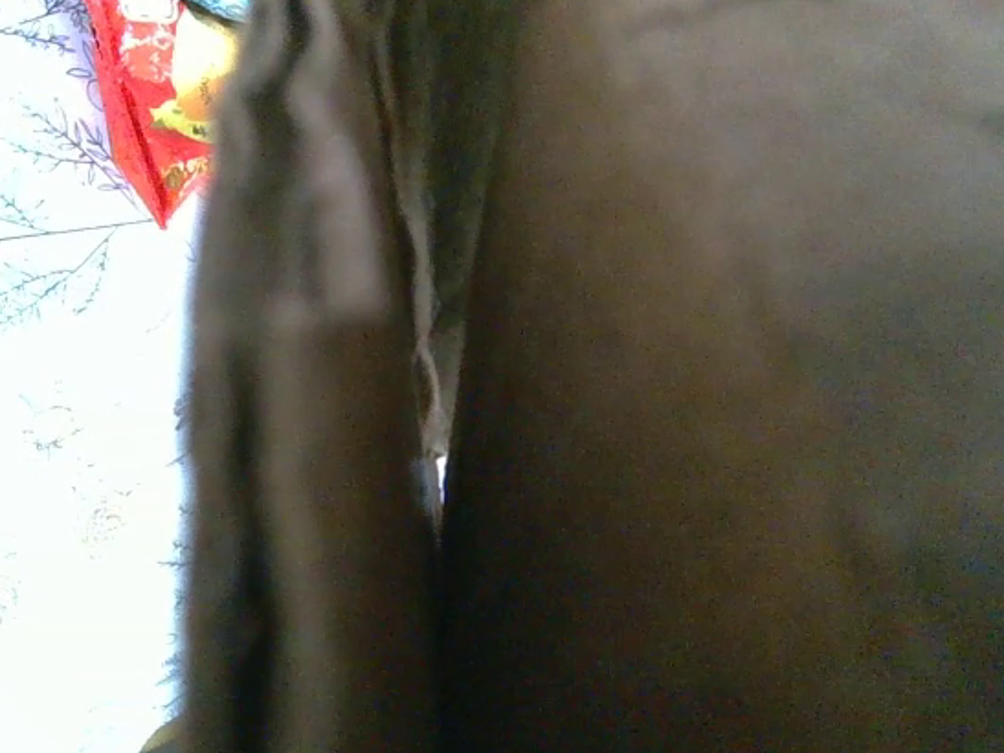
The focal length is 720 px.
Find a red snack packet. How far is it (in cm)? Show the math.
Position in the image: (158, 122)
Edges: (100, 90), (196, 68)
Apparent span = √((196 − 100)² + (90 − 68)²) = 98 px
Real span ≈ 3.0 cm
Depth = focal length × real span ÷ apparent span = 720 × 3.0 ÷ 98 = 22.0 cm
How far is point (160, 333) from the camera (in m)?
0.241
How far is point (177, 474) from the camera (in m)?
0.247
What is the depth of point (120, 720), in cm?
22.4
